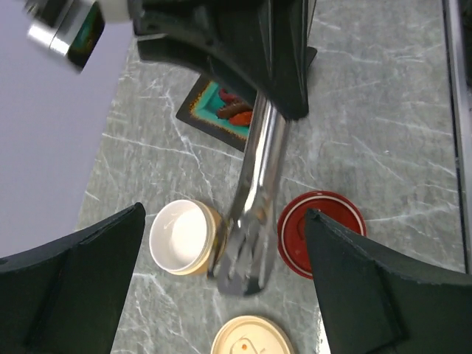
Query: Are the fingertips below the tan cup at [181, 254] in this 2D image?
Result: No.
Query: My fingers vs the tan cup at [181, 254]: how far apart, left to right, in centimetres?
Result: About 8 centimetres left.
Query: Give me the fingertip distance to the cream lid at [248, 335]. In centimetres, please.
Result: Estimated at 31 centimetres.
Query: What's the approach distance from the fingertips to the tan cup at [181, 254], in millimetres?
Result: About 119 millimetres along the axis.
